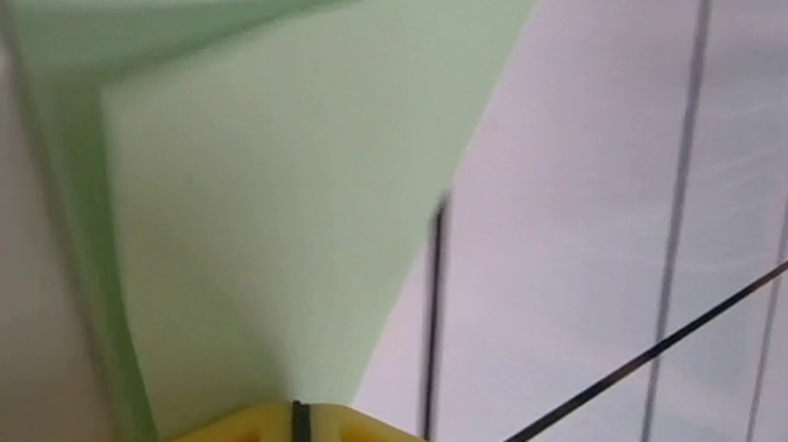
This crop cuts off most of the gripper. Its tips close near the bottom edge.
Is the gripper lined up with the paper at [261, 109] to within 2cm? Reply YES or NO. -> NO
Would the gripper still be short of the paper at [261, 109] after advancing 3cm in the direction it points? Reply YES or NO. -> NO
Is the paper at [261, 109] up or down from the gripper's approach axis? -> up
